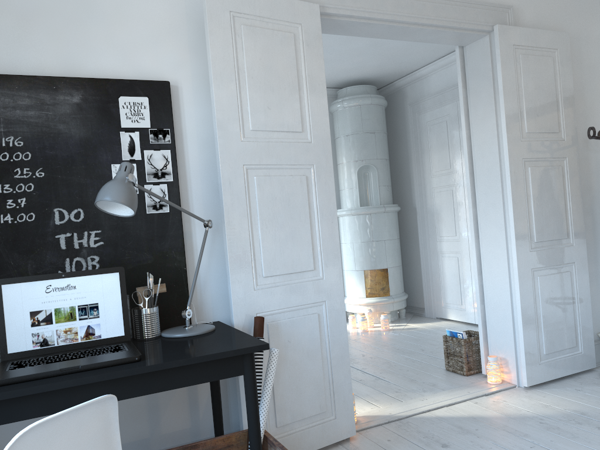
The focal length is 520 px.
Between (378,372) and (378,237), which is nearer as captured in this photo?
(378,372)

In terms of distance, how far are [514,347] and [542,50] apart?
1987 millimetres

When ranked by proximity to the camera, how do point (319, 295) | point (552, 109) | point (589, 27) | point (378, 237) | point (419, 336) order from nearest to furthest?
point (319, 295) → point (552, 109) → point (589, 27) → point (419, 336) → point (378, 237)

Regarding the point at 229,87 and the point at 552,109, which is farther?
the point at 552,109

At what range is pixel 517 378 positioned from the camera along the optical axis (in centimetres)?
342

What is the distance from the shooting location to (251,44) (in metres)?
2.54

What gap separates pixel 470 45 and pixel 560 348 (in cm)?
213

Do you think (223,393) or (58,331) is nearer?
(58,331)

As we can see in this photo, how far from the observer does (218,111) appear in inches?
95.6

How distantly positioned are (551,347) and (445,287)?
2.32 m

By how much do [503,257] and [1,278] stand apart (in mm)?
2882

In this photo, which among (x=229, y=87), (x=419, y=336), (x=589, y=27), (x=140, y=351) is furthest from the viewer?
(x=419, y=336)

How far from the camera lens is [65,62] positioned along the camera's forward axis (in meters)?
2.32

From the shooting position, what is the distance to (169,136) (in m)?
2.45

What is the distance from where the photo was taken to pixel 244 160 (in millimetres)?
2493

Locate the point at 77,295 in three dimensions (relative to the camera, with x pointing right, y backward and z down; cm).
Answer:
(-84, -196, 23)

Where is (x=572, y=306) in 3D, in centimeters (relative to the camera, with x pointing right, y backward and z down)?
(185, -352, 49)

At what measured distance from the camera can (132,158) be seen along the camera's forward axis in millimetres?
2375

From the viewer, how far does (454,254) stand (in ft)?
18.3

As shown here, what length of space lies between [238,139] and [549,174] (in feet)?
7.21

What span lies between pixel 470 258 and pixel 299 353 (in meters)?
3.27

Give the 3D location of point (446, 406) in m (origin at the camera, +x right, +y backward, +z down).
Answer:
(0.90, -3.18, 1.05)

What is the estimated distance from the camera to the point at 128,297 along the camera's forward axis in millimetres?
2197
